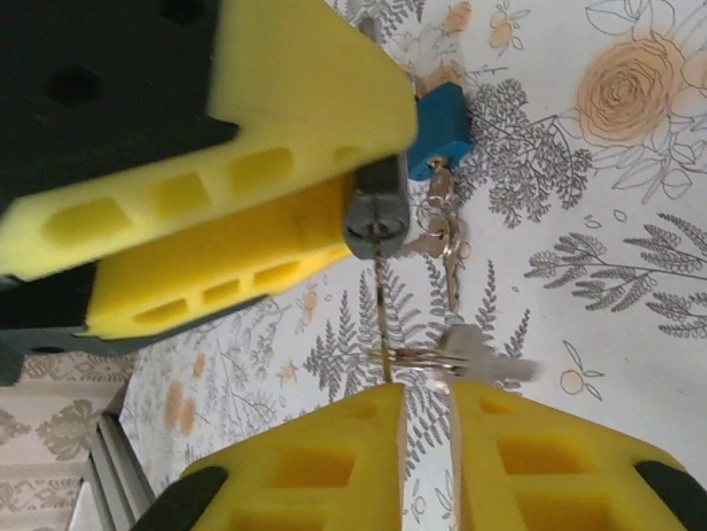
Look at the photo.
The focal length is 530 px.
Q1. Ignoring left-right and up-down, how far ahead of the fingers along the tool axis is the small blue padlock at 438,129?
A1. 6.4 inches.

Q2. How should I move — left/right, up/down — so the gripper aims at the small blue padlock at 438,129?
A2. Right: 0.3 inches, then up: 0.1 inches.

